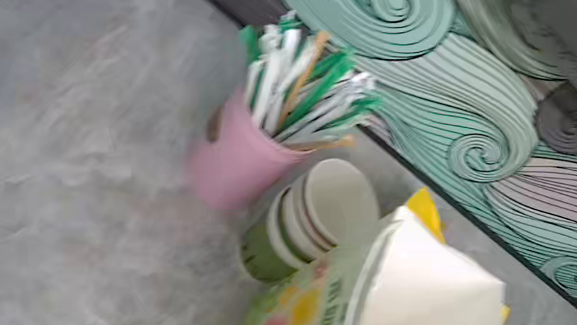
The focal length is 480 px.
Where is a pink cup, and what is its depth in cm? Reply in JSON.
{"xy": [236, 163], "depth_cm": 51.8}
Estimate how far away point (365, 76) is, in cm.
50.6
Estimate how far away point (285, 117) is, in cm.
53.7
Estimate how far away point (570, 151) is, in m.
0.774
